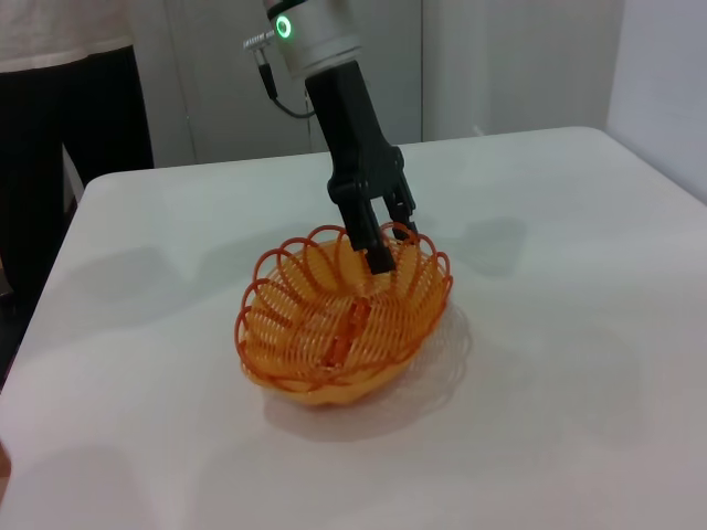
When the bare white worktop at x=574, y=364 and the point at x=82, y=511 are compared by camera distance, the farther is the bare white worktop at x=574, y=364.
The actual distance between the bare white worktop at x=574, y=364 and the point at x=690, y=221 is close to 260 mm.
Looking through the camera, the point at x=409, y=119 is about 1970 mm away.
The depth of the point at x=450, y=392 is 446 mm.
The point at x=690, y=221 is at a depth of 638 mm.
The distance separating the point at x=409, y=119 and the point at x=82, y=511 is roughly 1722 mm.
